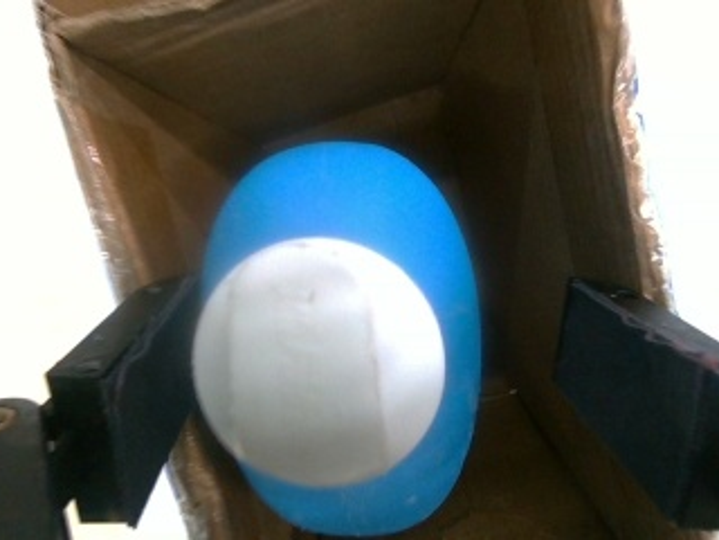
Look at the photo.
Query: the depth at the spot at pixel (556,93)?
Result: Roughly 10.6 cm
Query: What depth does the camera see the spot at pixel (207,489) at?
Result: Roughly 9.3 cm
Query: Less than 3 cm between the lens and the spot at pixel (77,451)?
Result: No
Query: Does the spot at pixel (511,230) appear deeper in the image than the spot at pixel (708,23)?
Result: No
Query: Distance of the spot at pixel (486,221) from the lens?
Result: Roughly 20.5 cm
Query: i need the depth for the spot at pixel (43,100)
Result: Roughly 26.3 cm
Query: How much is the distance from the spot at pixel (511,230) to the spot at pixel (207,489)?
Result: Roughly 12.4 cm
